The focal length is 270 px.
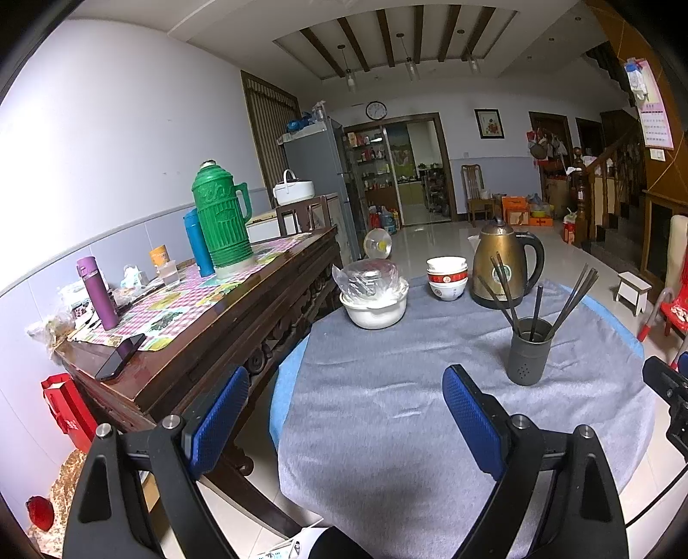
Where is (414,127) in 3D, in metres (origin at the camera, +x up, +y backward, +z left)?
(3.086, -4.001, -1.300)

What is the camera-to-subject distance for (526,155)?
3400mm

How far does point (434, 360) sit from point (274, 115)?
3358 mm

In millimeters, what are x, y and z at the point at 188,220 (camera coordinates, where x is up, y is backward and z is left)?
(235, -700, 484)

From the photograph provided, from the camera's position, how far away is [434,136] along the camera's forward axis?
13.109ft

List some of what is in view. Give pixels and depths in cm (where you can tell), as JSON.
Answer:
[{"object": "wooden sideboard", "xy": [207, 327], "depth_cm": 40.4}, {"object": "dark grey utensil cup", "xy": [529, 359], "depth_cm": 34.8}, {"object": "gold kettle", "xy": [503, 267]}, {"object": "green thermos", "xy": [222, 219], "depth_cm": 62.7}]

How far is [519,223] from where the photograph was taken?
341.1cm

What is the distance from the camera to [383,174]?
4.442 metres

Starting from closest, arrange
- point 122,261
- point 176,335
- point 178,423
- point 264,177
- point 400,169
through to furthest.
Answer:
point 178,423, point 176,335, point 122,261, point 264,177, point 400,169

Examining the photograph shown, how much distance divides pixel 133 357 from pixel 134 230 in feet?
3.732

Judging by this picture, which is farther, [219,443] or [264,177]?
[264,177]

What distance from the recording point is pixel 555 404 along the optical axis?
30.5 centimetres

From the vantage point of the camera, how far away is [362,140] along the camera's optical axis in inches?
165.48

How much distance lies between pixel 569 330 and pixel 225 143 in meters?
2.489

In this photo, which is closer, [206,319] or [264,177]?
[206,319]

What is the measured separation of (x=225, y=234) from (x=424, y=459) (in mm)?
673

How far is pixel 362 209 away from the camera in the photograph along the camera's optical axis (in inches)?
143.86

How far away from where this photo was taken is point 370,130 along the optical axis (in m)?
4.089
